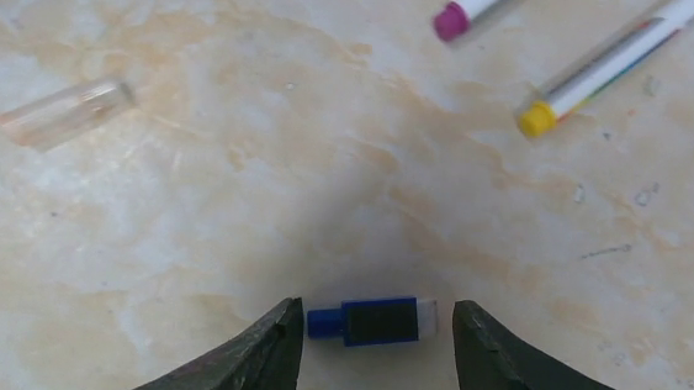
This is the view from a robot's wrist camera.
If the pale translucent pink pen cap at (51, 121) is to end up where the dark blue pen cap at (324, 322) is now, must it go right or left in the camera view? Return JSON.
Answer: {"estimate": "right"}
Suppose two copies of the pale translucent pink pen cap at (51, 121) slid sideways at the same speed in opposite directions. Which way, right or left, is the one that exits the photo last going? Return JSON.
Answer: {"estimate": "right"}
Starting a slow downward pan at the top of the picture, which would a viewer see before the other: the pale translucent pink pen cap at (51, 121) or the dark blue pen cap at (324, 322)? Return JSON.
Answer: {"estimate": "the pale translucent pink pen cap"}
